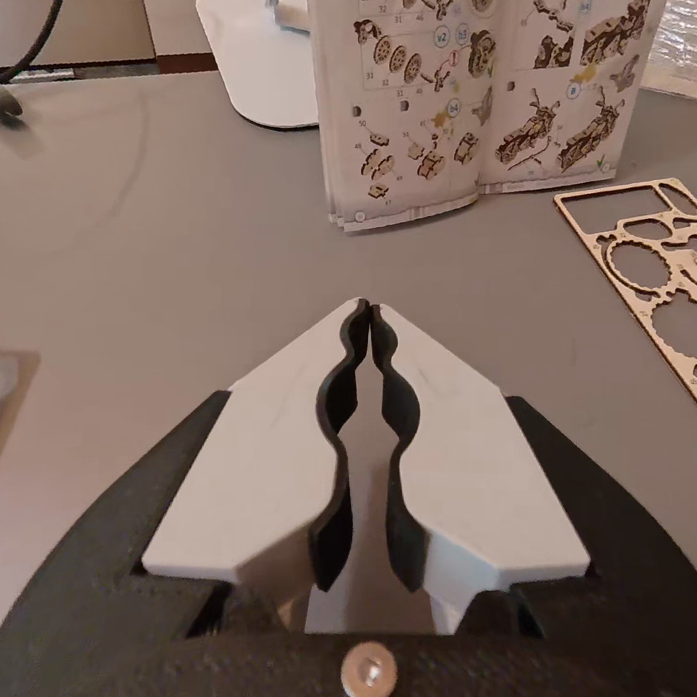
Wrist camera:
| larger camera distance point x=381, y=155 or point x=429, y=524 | point x=381, y=155 |
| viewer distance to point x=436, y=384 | 9.8 cm |
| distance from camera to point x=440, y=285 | 22.4 cm |
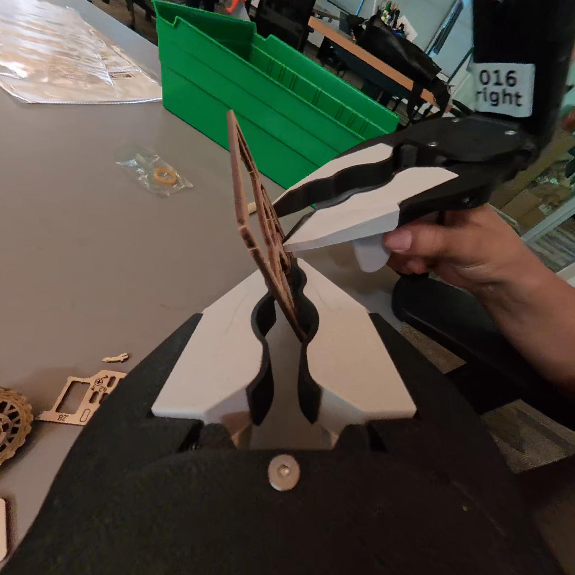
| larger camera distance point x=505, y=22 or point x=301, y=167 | point x=301, y=167 |
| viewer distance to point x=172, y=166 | 29.6 cm |
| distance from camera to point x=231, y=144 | 10.6 cm |
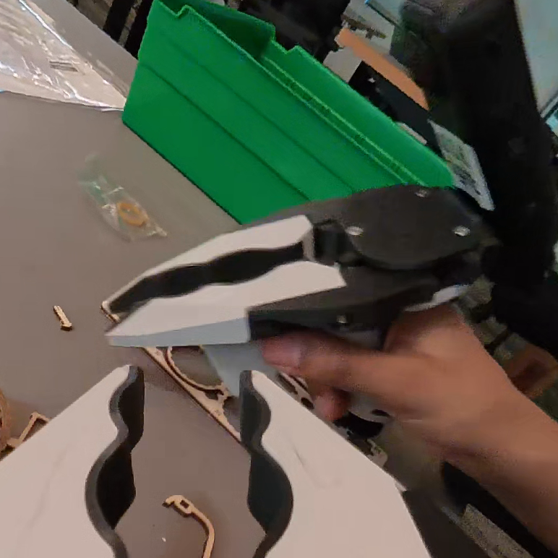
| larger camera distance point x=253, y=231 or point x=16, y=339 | point x=253, y=231 |
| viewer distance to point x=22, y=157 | 38.3 cm |
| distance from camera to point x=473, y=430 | 27.8 cm |
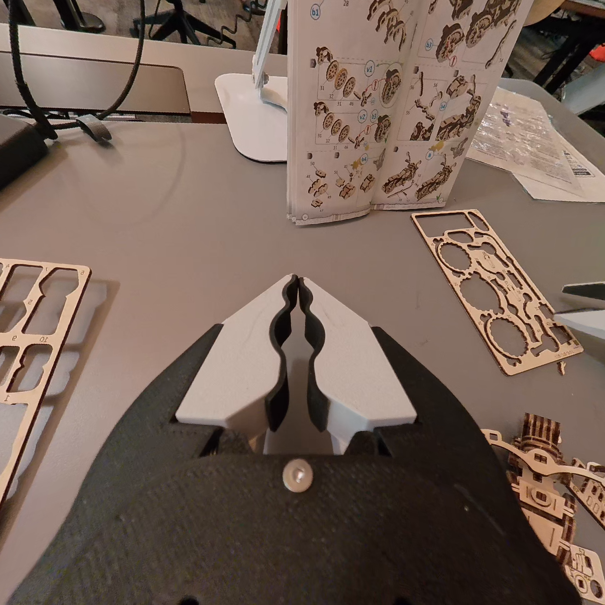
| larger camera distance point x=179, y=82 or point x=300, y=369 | point x=179, y=82 |
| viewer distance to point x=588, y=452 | 17.7 cm |
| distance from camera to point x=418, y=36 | 17.3 cm |
